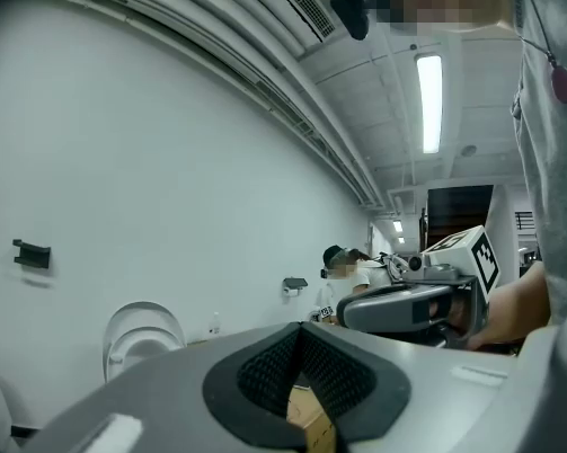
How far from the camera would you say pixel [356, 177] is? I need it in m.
2.302 metres
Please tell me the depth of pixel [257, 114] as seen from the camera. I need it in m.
1.396 metres
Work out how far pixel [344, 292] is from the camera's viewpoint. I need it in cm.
247.0 centimetres
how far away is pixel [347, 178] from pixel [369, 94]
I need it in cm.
124.3 centimetres
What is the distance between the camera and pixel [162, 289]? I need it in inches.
30.8 inches
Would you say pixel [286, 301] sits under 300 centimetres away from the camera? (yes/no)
yes
